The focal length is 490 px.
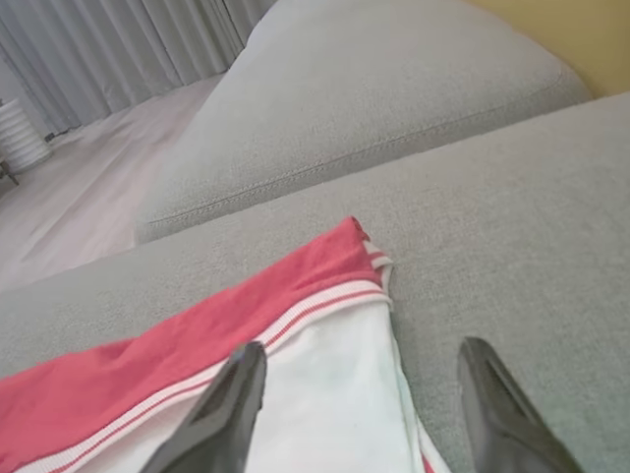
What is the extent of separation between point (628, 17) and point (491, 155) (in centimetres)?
29.7

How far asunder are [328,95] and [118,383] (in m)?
0.496

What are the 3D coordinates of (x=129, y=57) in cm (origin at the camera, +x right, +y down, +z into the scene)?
(-125.9, -120.2, 365.1)

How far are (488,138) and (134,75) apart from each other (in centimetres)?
377.0

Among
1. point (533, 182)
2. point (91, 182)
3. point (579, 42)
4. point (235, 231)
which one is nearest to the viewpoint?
point (533, 182)

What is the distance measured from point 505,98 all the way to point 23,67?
401.1 centimetres

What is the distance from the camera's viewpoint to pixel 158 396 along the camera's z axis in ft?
0.604

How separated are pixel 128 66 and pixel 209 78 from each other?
577 mm

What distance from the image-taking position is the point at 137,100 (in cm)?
378.8

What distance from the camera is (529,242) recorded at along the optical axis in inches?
8.70

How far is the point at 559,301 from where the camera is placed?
18.3 centimetres

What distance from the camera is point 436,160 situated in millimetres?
341

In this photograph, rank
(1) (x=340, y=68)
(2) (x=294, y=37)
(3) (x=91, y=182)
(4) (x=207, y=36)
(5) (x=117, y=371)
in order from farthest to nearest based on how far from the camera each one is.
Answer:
(4) (x=207, y=36) → (3) (x=91, y=182) → (2) (x=294, y=37) → (1) (x=340, y=68) → (5) (x=117, y=371)

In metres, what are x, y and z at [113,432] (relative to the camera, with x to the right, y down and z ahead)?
(-0.074, 0.072, 0.175)

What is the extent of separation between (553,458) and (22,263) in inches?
78.26

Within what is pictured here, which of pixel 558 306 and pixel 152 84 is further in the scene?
pixel 152 84

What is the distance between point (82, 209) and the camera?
2031mm

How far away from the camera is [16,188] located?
2.851m

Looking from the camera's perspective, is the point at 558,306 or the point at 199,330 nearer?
the point at 558,306

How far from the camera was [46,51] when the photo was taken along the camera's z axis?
365.5cm

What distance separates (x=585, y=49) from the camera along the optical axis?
56.9 centimetres

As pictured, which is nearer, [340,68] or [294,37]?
[340,68]

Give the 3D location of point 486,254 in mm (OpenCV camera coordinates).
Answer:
(80, 8, 224)
